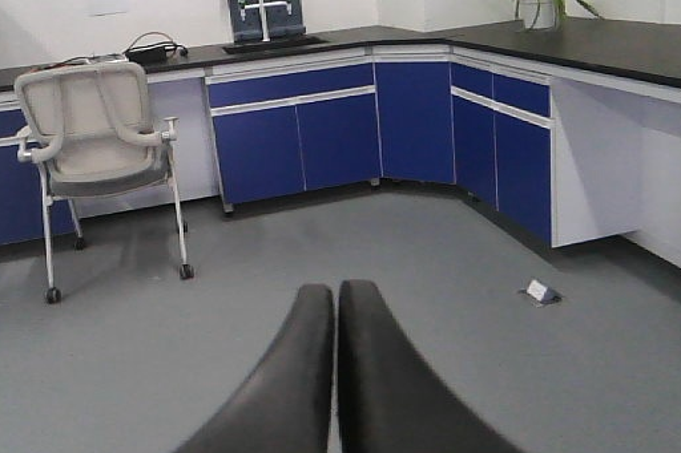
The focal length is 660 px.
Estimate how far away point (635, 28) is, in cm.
239.1
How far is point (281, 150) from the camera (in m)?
3.044
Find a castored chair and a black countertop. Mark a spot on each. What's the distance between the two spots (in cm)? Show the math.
Castored chair: pixel (96, 132), depth: about 230.8 cm
Black countertop: pixel (641, 45), depth: about 204.5 cm
Gap across the image: about 179.6 cm
Depth gap = 230.8 - 204.5 = 26.3 cm
Total distance = sqrt(gap across the image^2 + depth gap^2) = sqrt(179.6^2 + 26.3^2) = 181.5 cm
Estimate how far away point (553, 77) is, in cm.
211.6
